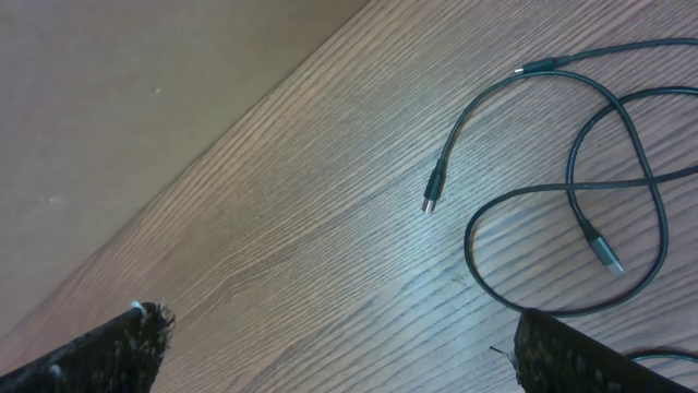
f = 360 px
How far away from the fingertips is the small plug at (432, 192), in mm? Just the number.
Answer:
250
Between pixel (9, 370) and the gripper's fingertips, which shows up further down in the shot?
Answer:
pixel (9, 370)
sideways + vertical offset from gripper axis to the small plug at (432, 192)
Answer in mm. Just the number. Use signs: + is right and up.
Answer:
(79, -63)
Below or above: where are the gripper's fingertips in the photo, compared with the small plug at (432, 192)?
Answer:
below
